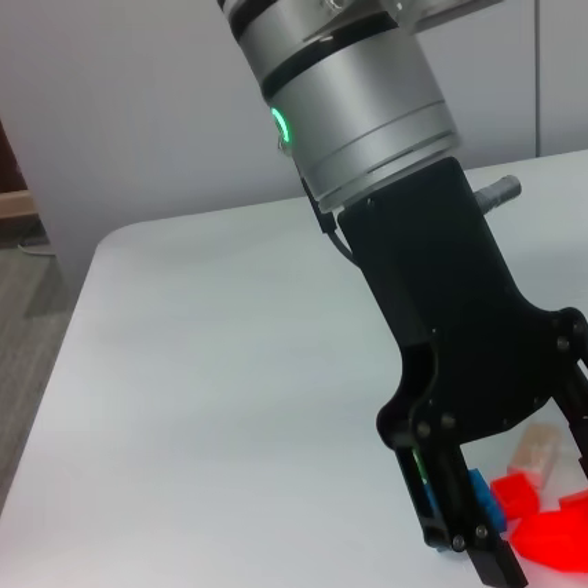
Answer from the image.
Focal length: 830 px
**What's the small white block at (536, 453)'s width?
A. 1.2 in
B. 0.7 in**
B

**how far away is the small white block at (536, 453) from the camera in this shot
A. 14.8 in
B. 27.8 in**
A

